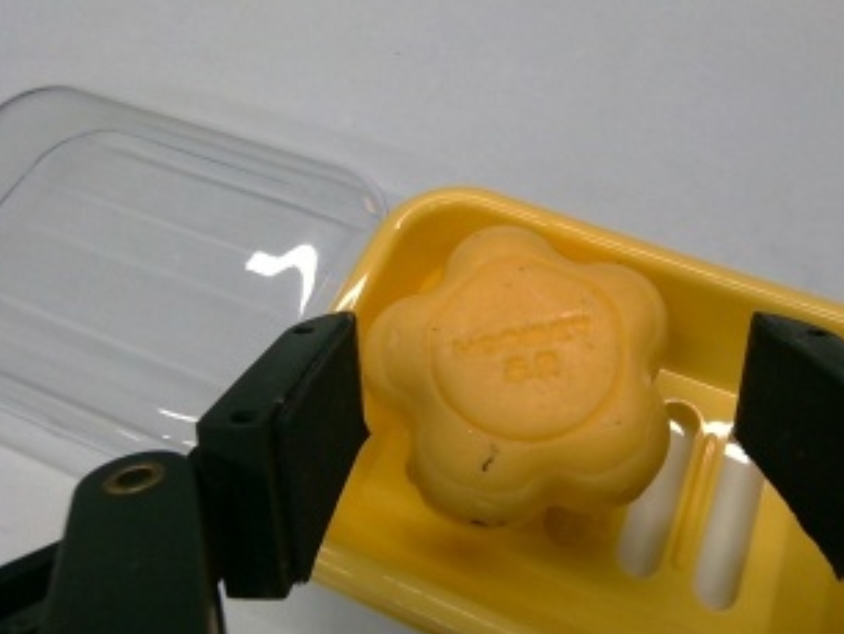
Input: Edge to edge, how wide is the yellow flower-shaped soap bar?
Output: 0.056 m
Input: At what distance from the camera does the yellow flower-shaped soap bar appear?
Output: 0.114 m
